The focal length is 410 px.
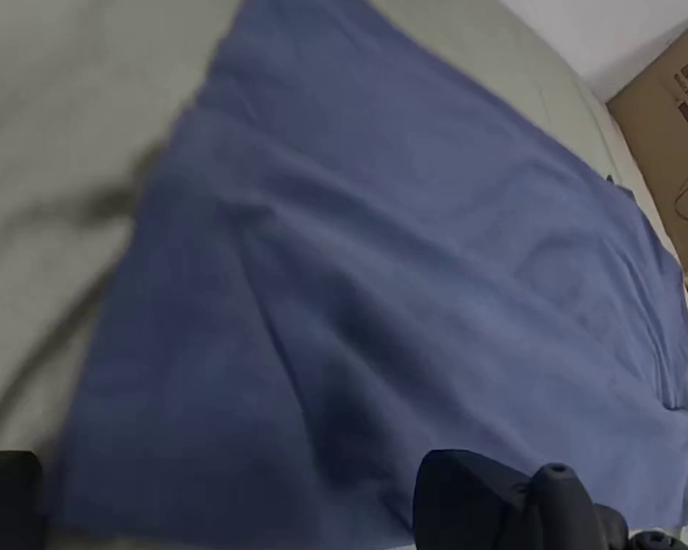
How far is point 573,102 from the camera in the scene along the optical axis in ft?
2.199

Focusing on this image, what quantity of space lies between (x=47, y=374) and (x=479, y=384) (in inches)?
6.92

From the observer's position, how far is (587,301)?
0.301 metres

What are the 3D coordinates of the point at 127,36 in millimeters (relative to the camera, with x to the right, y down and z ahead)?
(-99, -121, 163)

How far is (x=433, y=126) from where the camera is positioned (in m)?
0.270

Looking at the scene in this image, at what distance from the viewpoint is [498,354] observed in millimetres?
208

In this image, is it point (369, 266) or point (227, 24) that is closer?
point (369, 266)

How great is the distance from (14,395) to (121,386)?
0.032 m

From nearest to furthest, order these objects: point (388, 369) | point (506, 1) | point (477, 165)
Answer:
point (388, 369), point (477, 165), point (506, 1)

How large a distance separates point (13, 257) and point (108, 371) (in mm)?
48

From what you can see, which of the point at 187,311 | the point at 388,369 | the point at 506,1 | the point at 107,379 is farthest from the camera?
the point at 506,1

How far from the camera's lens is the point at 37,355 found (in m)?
0.093

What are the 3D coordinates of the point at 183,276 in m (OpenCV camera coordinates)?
(-0.052, 0.000, 0.129)

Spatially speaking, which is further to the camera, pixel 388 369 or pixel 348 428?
pixel 388 369

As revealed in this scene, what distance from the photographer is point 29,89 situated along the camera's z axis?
12.3 centimetres

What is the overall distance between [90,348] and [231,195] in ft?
0.253

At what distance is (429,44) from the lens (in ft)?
1.165

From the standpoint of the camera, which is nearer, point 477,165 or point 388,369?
point 388,369

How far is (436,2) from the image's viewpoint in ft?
1.519

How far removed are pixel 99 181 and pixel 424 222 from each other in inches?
5.97

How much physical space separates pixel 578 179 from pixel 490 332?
290 mm

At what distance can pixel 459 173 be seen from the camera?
0.261 metres

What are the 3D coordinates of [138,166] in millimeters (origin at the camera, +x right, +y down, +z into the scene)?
(-74, -41, 137)
